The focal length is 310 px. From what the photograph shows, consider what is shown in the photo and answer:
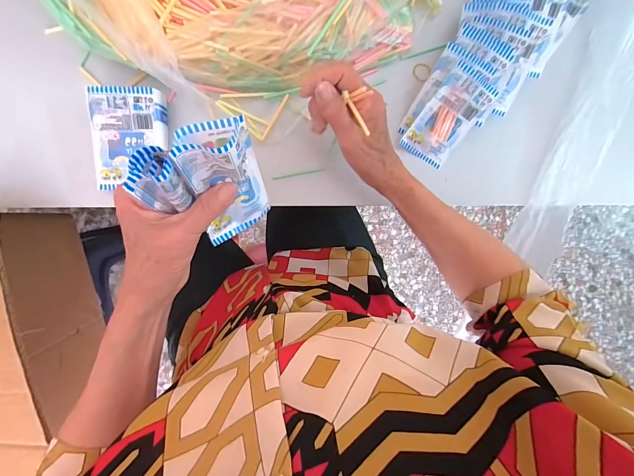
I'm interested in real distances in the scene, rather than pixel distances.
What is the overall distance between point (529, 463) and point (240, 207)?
249 mm

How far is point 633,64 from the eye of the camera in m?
0.351

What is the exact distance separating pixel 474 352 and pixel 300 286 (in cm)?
20.7

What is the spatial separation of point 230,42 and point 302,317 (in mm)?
279

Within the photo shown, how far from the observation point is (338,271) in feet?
1.547

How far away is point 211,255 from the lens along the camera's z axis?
0.634 meters

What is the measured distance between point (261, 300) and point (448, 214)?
228 mm

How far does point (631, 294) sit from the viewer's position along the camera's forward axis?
4.421 feet

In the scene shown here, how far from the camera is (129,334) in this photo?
0.249 m

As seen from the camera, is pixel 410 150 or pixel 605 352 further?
pixel 605 352

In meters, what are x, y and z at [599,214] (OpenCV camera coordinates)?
(1.127, -0.092, 1.241)

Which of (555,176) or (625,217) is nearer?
(555,176)

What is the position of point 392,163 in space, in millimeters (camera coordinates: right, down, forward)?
(75, -73, 308)

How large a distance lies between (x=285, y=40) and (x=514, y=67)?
263mm

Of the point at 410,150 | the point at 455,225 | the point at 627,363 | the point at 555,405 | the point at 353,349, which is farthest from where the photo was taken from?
the point at 627,363

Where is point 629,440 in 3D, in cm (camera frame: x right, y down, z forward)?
(17.2, 11.1, 17.1)

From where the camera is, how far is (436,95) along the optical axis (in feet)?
1.149

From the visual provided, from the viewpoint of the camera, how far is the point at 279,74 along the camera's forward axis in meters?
0.339

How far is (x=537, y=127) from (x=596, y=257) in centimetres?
123.6

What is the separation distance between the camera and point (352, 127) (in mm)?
284

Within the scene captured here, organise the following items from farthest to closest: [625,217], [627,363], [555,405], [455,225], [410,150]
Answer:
[627,363], [625,217], [410,150], [455,225], [555,405]

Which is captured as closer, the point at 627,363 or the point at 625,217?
the point at 625,217

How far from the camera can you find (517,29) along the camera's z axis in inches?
13.41
